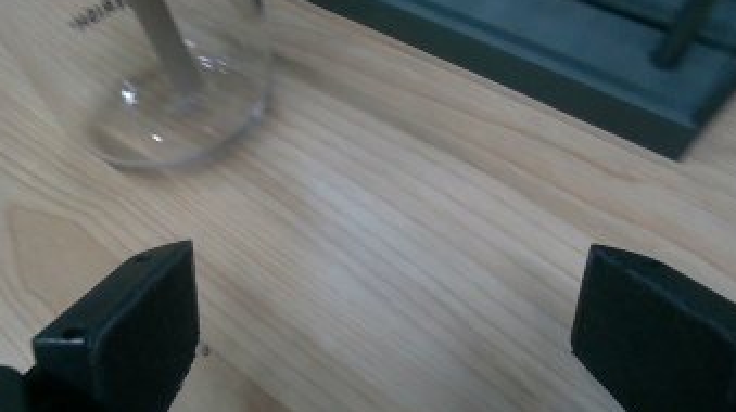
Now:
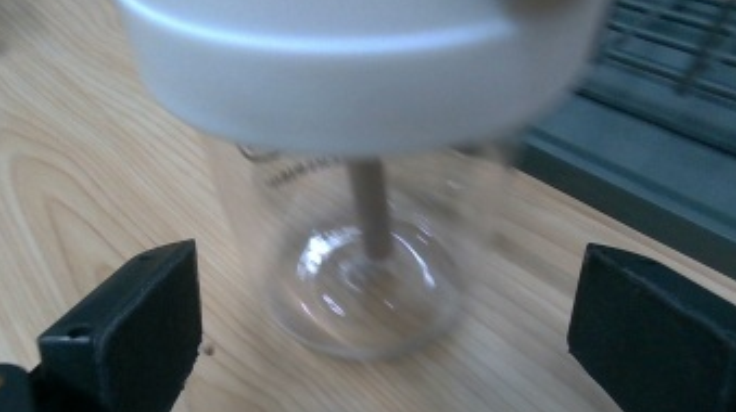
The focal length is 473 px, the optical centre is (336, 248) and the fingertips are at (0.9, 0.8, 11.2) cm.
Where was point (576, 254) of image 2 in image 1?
[379, 79]
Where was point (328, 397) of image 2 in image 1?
[139, 209]
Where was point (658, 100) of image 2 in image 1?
out of view
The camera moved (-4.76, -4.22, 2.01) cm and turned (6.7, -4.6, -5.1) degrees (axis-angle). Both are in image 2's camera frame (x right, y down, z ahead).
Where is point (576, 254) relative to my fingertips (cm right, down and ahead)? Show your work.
Match in image 1: (379, 79)
Lens distortion: small
Corrected for the turn = (379, 79) rotated by (-6.7, 4.6, 5.1) degrees = (428, 144)
Parallax in x = 428 - 576 = -148 px
Pixels from centre = 428 - 336 = 92 px
Depth = (focal length * move right - pixels from centre * move ahead) / parallax = (473 * (-4.76) - 92 * 2.01) / (-148) = (-2251.48 - 184.92) / (-148) = -2436.4 / (-148) = 16.5 cm
Right of the camera = (x - centre x) * depth / focal length = (576 - 336) * 16.5 / 473 = 8.4 cm
Down from the camera = (y - centre y) * depth / focal length = (254 - 248) * 16.5 / 473 = 0.2 cm
From the fingertips = (right, down, depth) - fingertips = (8.4, 0.2, 16.5) - (0.9, 0.8, 11.2) = (7.5, -0.6, 5.3) cm
Between the fingers? no
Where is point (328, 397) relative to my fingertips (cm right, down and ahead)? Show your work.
Match in image 1: (139, 209)
Lens distortion: small
Corrected for the turn = (139, 209) rotated by (-6.7, 4.6, 5.1) degrees = (185, 250)
Parallax in y = 250 - 397 = -147 px
Pixels from centre = 250 - 248 = 2 px
Depth = (focal length * move down - pixels from centre * move ahead) / parallax = (473 * (-4.22) - 2 * 2.01) / (-147) = (-1996.06 - 4.02) / (-147) = -2000.08 / (-147) = 13.6 cm
Right of the camera = (x - centre x) * depth / focal length = (328 - 336) * 13.6 / 473 = -0.2 cm
Down from the camera = (y - centre y) * depth / focal length = (397 - 248) * 13.6 / 473 = 4.3 cm
From the fingertips = (right, down, depth) - fingertips = (-0.2, 4.3, 13.6) - (0.9, 0.8, 11.2) = (-1.1, 3.5, 2.4) cm
Between the fingers? no
